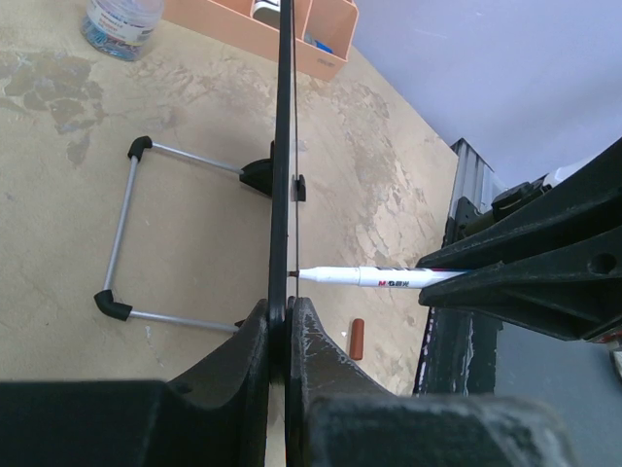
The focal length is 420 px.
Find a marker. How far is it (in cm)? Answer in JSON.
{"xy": [365, 276], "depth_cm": 20.4}
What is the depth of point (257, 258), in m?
0.379
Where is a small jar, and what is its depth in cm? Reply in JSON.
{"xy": [120, 21], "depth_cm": 35.9}
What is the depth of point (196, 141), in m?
0.400
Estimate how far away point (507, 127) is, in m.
0.791
